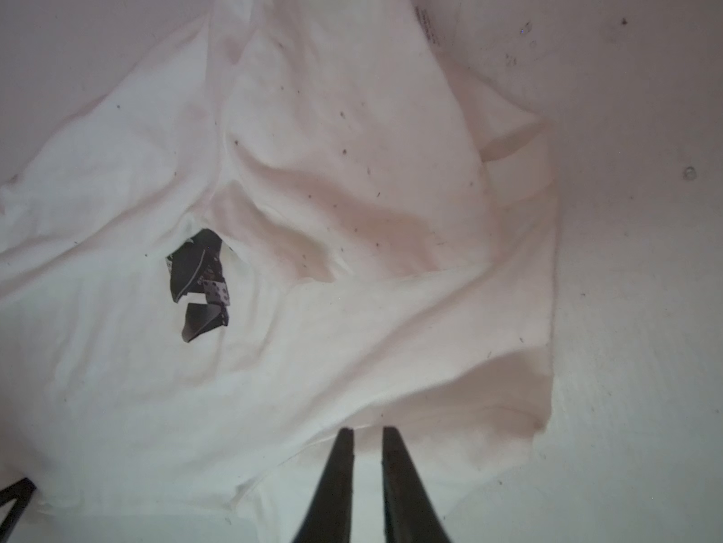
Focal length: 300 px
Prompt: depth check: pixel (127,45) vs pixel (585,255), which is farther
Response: Pixel (127,45) is deeper.

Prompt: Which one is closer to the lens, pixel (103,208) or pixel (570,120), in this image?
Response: Pixel (570,120) is closest.

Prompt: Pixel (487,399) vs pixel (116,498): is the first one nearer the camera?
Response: Yes

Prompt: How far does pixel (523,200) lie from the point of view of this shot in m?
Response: It's roughly 0.159 m from the lens.

